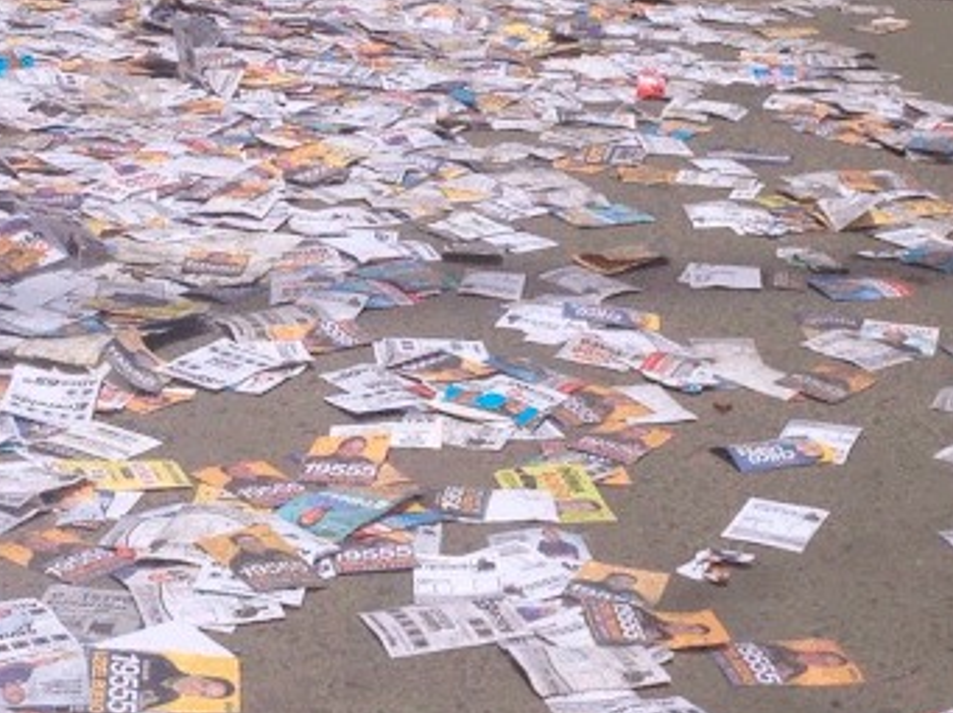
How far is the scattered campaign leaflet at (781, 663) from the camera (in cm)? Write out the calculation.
Opposite edges: (717, 662), (856, 663)
Real size ≈ 14.4 cm
Apparent size = sqrt((856 - 717)^2 + (663 - 662)^2) = 139 px
Focal length ≈ 2240 px
Depth = focal length * real size / apparent size = 2240 * 14.4 / 139 = 232.1 cm
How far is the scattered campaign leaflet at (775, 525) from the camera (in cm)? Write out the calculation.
Opposite edges: (721, 535), (828, 513)
Real size ≈ 12.9 cm
Apparent size = sqrt((828 - 721)^2 + (535 - 513)^2) = 109 px
Depth = focal length * real size / apparent size = 2240 * 12.9 / 109 = 265.1 cm
